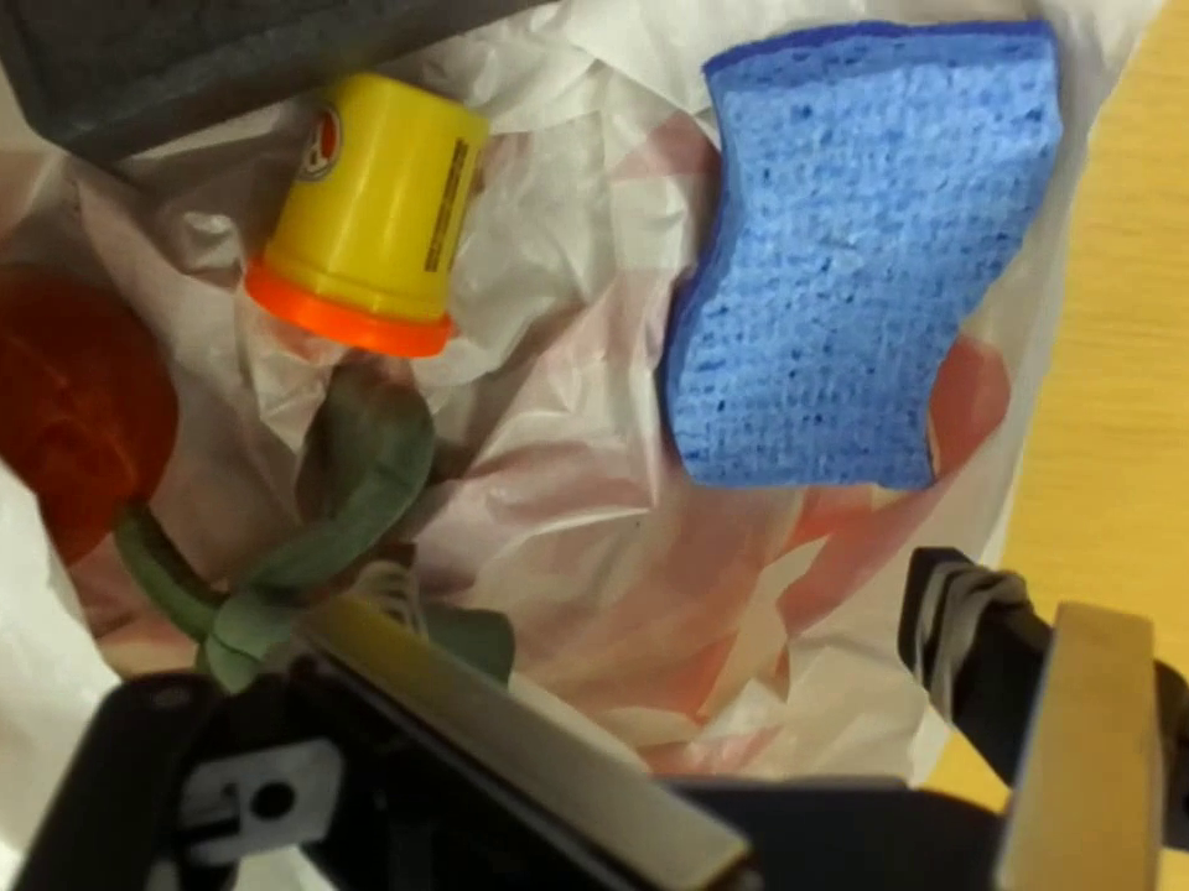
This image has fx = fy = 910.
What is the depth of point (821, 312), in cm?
22.2
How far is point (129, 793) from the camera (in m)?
0.089
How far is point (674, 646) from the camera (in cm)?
27.9
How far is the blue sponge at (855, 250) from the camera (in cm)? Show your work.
Real span ≈ 6.8 cm
Opposite edges: (711, 230), (1003, 271)
Apparent span = sqrt((1003 - 711)^2 + (271 - 230)^2) = 295 px
Distance from the camera = focal length * real span / apparent span = 910 * 6.8 / 295 = 21.0 cm
